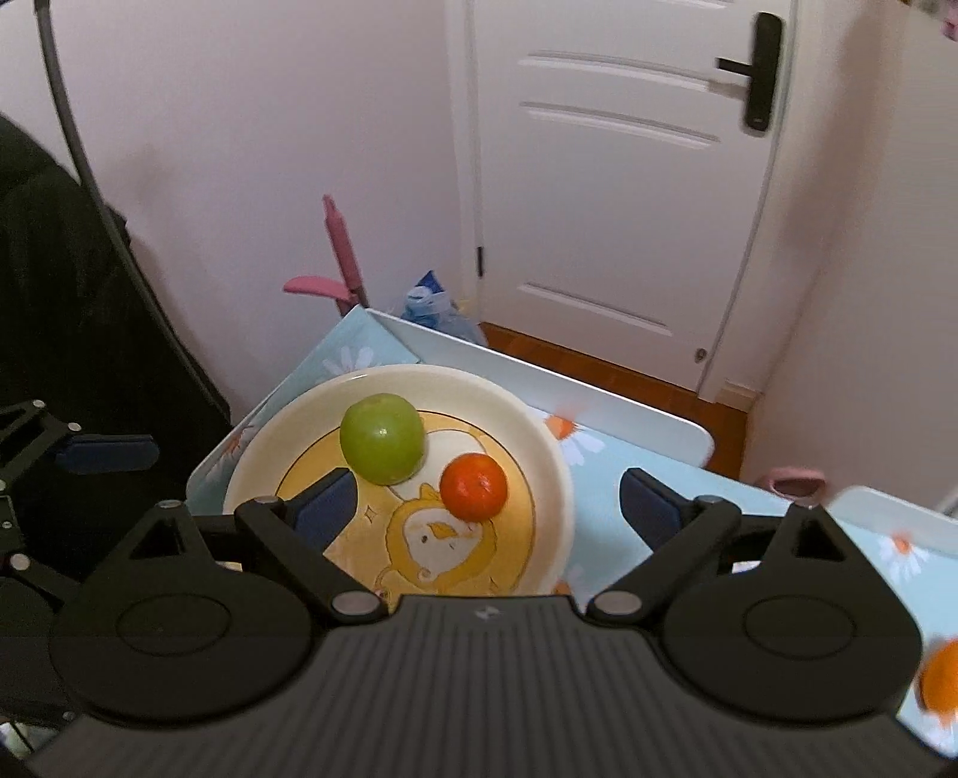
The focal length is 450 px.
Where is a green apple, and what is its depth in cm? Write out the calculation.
Pixel: (381, 433)
Edge pixels: (368, 397), (397, 482)
Span in pixels = sqrt((397 - 368)^2 + (482 - 397)^2) = 90 px
Actual span: about 5.3 cm
Depth = focal length * actual span / span in pixels = 450 * 5.3 / 90 = 26.5 cm
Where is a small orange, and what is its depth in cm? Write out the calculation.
Pixel: (473, 490)
Edge pixels: (439, 487), (507, 487)
Span in pixels = 507 - 439 = 68 px
Actual span: about 3.7 cm
Depth = focal length * actual span / span in pixels = 450 * 3.7 / 68 = 24.5 cm
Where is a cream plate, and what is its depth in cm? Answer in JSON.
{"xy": [400, 544], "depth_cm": 23.9}
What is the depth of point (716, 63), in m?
0.665
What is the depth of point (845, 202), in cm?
69.9
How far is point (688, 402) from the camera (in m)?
1.296
